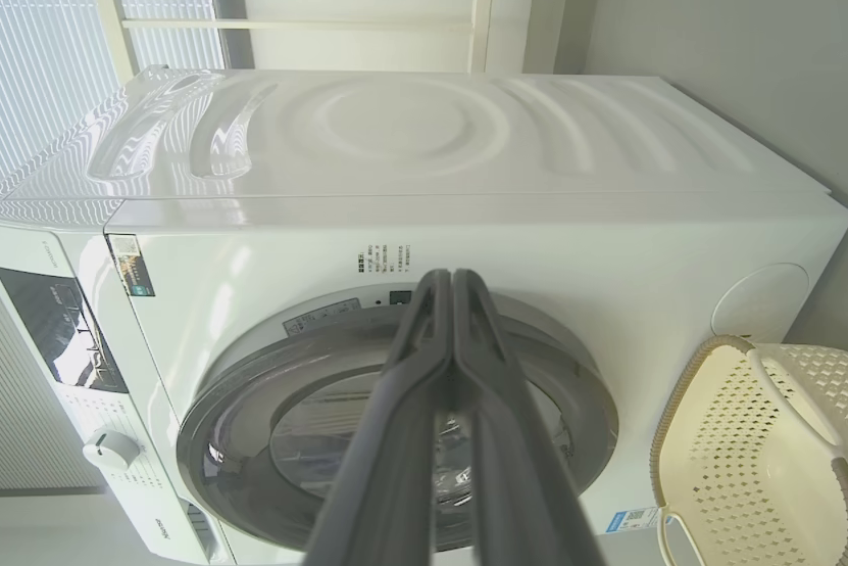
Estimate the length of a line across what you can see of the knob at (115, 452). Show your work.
Real size: about 5.7 cm
Opposite edges: (88, 439), (131, 461)
Size in pixels = sqrt((131 - 88)^2 + (461 - 439)^2) = 48 px
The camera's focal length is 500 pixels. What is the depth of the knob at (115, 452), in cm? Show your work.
Distance from the camera = focal length * real size / size in pixels = 500 * 5.7 / 48 = 59.4 cm
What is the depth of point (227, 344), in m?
0.493
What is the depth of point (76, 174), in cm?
49.6
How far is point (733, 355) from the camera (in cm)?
54.0
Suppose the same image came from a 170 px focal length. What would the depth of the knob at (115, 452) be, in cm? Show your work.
Distance from the camera = focal length * real size / size in pixels = 170 * 5.7 / 48 = 20.2 cm
